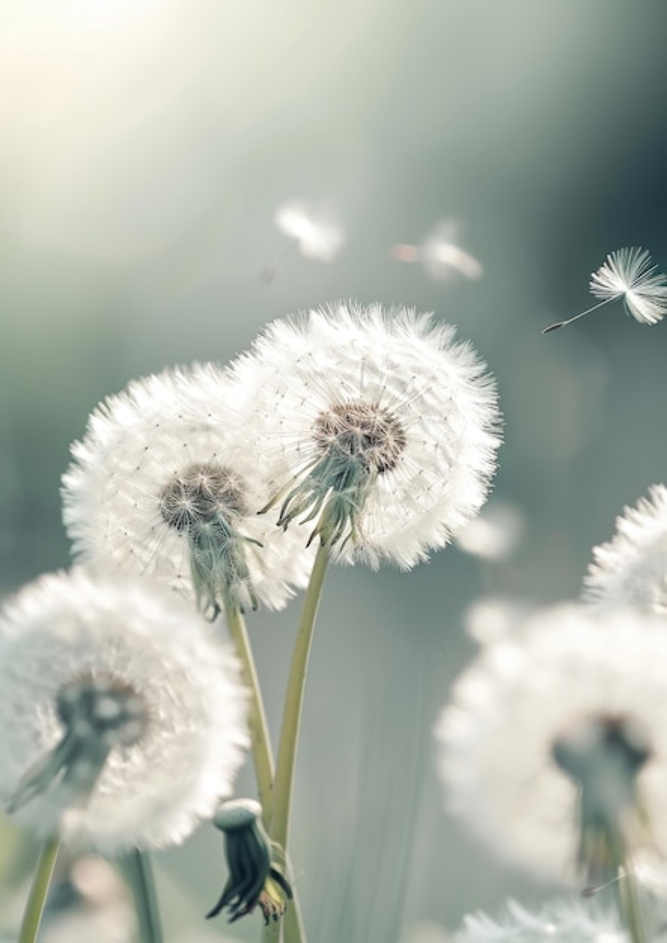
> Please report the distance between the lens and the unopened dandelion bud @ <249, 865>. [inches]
10.5 inches
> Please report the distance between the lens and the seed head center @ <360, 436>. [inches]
13.1 inches
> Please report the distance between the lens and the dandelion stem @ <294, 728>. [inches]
12.1 inches
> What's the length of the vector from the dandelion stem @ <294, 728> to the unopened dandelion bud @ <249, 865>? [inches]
1.6 inches
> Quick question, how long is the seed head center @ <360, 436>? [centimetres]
1.7 centimetres
